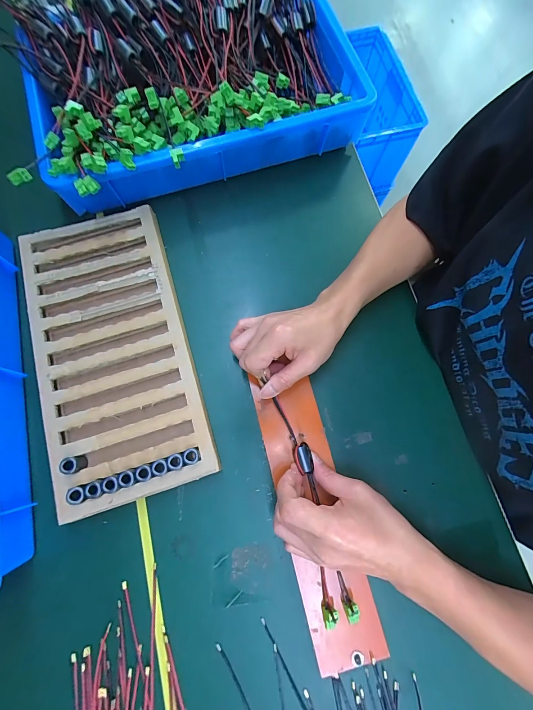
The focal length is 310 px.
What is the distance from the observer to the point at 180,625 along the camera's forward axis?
31.5 centimetres

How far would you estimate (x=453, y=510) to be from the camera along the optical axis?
34.4 centimetres

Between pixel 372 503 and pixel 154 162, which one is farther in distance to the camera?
pixel 154 162

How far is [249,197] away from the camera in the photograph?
43.6 cm

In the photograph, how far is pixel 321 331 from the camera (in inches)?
12.94

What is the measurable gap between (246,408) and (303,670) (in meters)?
0.268

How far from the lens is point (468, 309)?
307 millimetres

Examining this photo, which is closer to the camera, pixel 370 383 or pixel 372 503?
pixel 372 503

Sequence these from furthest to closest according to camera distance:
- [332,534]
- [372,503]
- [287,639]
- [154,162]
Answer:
[154,162], [287,639], [372,503], [332,534]

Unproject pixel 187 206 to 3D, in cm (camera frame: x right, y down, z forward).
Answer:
(-11.3, -21.2, 43.6)

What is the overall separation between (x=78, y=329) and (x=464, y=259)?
0.442 metres

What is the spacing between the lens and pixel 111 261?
1.286 ft

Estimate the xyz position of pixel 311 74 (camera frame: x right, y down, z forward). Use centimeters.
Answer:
(6.4, -39.7, 43.3)

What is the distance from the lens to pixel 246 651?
31.2 cm

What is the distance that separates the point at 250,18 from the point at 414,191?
30.2 cm

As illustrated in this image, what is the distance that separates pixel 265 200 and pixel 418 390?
0.330m

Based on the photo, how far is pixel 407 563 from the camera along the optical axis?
0.269 m

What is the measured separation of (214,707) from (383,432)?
0.325 m

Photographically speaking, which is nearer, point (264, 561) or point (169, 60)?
point (264, 561)

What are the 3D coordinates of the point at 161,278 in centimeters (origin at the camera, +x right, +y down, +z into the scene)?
(-13.3, -9.7, 38.8)

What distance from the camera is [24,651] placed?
314mm

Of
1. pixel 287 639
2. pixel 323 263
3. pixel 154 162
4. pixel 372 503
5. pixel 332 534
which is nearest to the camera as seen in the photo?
pixel 332 534

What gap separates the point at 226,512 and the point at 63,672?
0.217 m
